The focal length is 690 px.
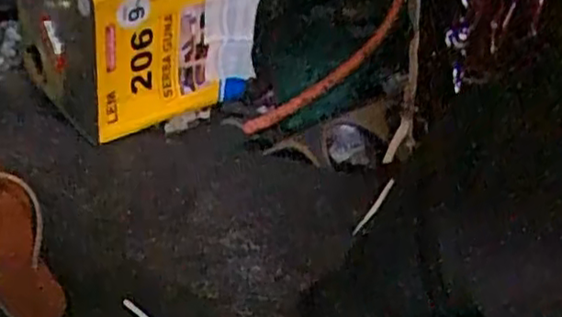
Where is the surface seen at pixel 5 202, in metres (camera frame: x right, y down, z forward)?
(-0.309, 0.049, 0.753)

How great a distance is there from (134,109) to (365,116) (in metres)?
0.360

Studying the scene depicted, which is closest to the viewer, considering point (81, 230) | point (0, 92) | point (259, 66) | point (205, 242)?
point (81, 230)

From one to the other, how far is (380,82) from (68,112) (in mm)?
507

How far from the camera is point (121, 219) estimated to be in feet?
2.588

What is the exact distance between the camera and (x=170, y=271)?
2.729ft

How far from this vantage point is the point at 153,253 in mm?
815

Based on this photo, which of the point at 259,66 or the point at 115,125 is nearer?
the point at 115,125

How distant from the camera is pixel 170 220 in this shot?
817 millimetres

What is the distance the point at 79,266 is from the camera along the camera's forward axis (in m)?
0.786

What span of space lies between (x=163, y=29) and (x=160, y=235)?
32.0 centimetres

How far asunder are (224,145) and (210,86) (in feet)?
0.336

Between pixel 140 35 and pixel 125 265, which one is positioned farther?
pixel 140 35

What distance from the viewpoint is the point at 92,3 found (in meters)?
0.835

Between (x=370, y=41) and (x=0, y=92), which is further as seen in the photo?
(x=370, y=41)

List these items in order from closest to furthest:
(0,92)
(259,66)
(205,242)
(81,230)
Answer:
1. (81,230)
2. (205,242)
3. (0,92)
4. (259,66)

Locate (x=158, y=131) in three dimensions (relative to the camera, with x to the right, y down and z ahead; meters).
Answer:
(-0.181, -0.039, 1.010)

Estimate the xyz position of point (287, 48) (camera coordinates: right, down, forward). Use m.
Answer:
(0.010, -0.182, 1.151)

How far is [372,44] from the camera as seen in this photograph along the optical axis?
114.9 centimetres

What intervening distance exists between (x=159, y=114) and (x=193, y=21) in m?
0.144

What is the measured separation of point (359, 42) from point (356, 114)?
132 millimetres

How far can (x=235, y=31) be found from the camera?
1.111 metres

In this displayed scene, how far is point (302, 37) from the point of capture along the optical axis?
1185 mm
